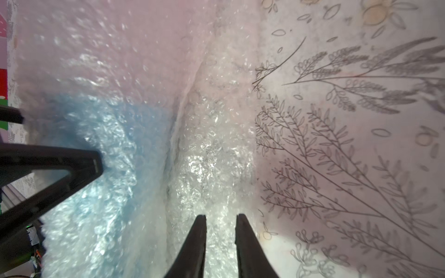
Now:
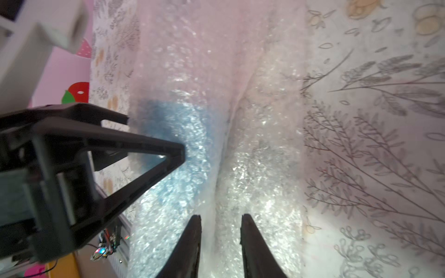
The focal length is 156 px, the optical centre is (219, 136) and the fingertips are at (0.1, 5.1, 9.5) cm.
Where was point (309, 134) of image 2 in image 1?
[264, 132]
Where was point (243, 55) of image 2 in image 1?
[189, 40]
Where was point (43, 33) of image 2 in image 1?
out of view
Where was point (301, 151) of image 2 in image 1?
[254, 152]
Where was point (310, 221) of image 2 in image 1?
[267, 226]
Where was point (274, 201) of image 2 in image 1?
[229, 208]
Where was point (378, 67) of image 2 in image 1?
[330, 58]
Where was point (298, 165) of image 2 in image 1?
[252, 167]
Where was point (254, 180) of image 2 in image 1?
[208, 186]
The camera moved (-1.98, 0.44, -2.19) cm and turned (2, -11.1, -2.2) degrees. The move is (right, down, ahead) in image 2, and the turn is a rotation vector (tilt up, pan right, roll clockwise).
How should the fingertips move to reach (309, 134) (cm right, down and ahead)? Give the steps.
In image 1: (264, 132)
Lens distortion: small
With the camera's turn undone = (264, 132) rotated by (-2, 11.1, 2.2) degrees = (299, 140)
Parallax in x = 299 − 309 = -10 px
Pixels from centre = 299 − 219 = 80 px
Depth = (focal length × move right − pixels from centre × move ahead) ÷ parallax = (156 × (-1.98) − 80 × (-2.19)) ÷ (-10) = (-308.88 − (-175.2)) ÷ (-10) = -133.68 ÷ (-10) = 13.4 cm
Right of the camera = (x − centre x) × depth ÷ focal length = (309 − 219) × 13.4 ÷ 156 = 7.7 cm
Down from the camera = (y − centre y) × depth ÷ focal length = (134 − 136) × 13.4 ÷ 156 = -0.2 cm
From the fingertips = (right, down, depth) − fingertips = (7.7, -0.2, 13.4) − (0.1, 5.1, 9.5) = (7.6, -5.3, 3.9) cm
Would the fingertips close on that exact spot? no
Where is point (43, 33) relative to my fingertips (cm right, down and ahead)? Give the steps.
In image 1: out of view, so can't triangulate
Estimated depth ≈ 8.3 cm
Right of the camera ≈ -9.4 cm
Down from the camera ≈ -5.1 cm
From the fingertips = (right, down, depth) − fingertips = (-9.4, -5.1, 8.3) − (0.1, 5.1, 9.5) = (-9.5, -10.2, -1.2) cm
Would the fingertips close on that exact spot? no
